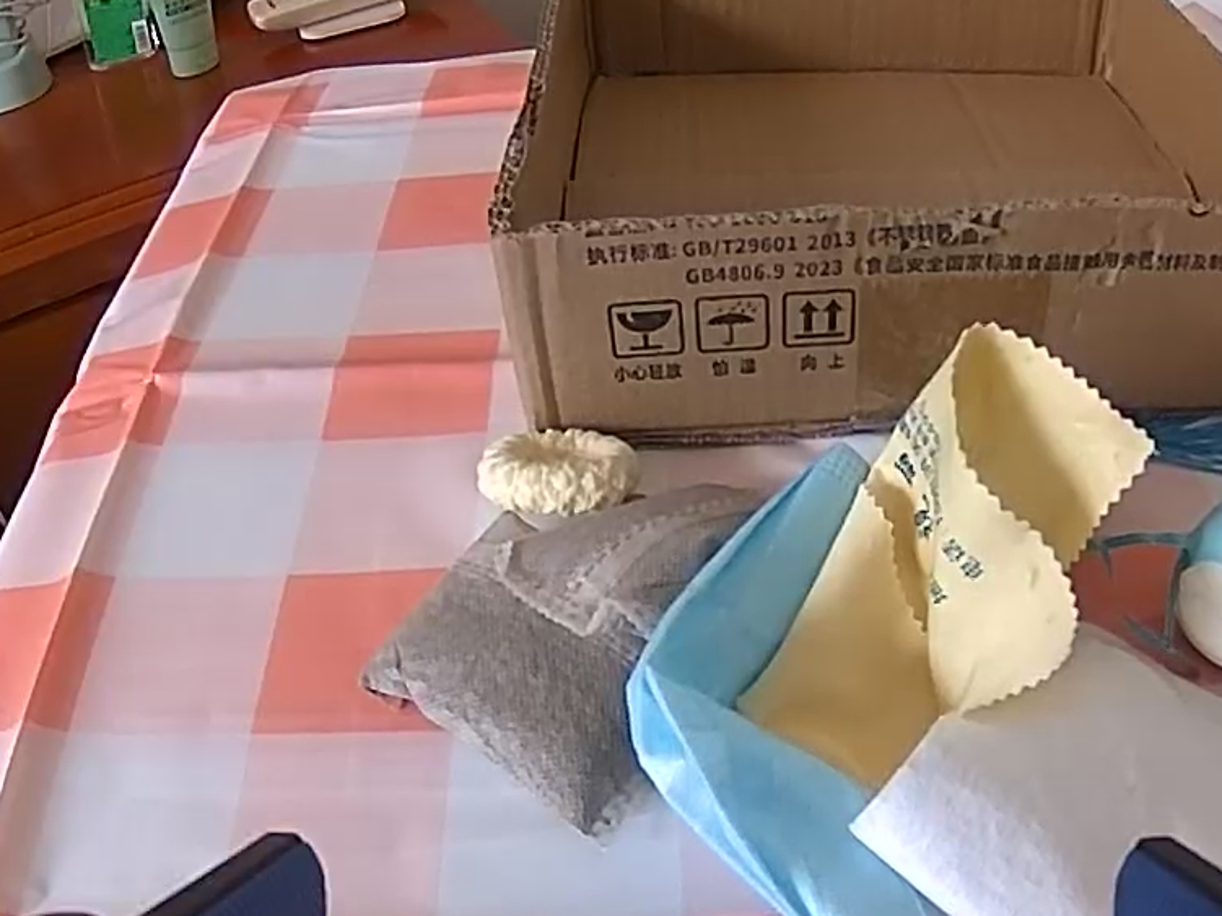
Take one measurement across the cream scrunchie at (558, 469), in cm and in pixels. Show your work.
Physical size ≈ 4.5 cm
Opposite edges: (477, 472), (635, 472)
Size in pixels = 635 - 477 = 158 px
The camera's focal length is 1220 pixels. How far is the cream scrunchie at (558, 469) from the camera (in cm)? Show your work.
Distance from the camera = focal length * physical size / size in pixels = 1220 * 4.5 / 158 = 34.7 cm
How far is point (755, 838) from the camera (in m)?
0.23
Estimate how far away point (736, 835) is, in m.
0.23
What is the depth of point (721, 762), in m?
0.24
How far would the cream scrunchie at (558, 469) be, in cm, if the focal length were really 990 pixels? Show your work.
Distance from the camera = focal length * physical size / size in pixels = 990 * 4.5 / 158 = 28.2 cm
